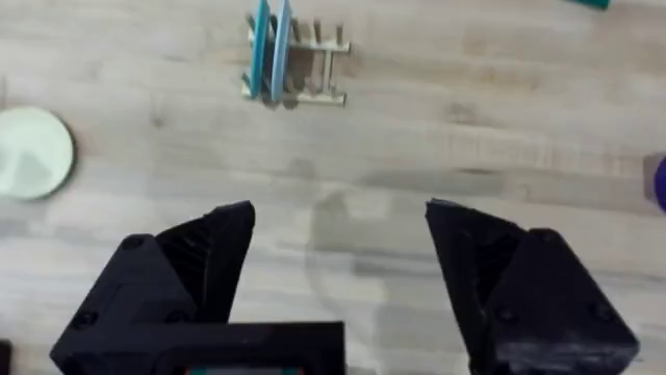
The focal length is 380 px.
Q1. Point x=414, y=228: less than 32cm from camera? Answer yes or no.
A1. No.

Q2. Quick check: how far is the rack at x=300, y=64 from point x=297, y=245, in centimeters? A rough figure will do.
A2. 23cm.

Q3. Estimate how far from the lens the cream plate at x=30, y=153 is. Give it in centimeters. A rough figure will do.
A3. 48cm.

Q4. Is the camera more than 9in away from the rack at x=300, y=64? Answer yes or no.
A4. Yes.

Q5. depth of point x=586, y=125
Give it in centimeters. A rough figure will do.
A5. 49cm.

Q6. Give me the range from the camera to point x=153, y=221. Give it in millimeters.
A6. 479mm.

